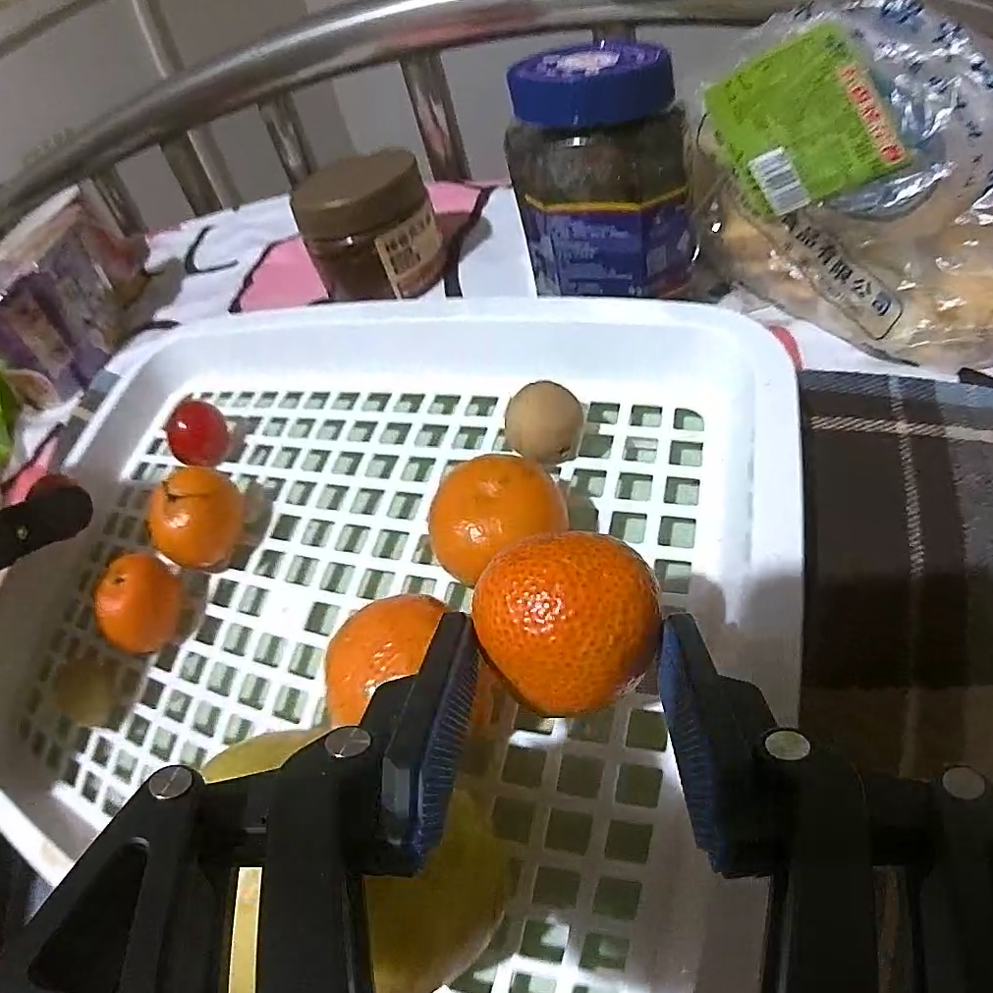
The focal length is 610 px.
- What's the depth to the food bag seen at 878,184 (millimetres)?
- approximately 188 mm
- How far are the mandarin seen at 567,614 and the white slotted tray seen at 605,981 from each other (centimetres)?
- approximately 10 cm
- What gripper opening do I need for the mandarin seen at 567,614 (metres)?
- approximately 0.03 m
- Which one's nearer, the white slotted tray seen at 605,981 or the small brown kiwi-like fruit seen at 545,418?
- the white slotted tray
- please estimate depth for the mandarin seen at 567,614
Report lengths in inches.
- approximately 4 in
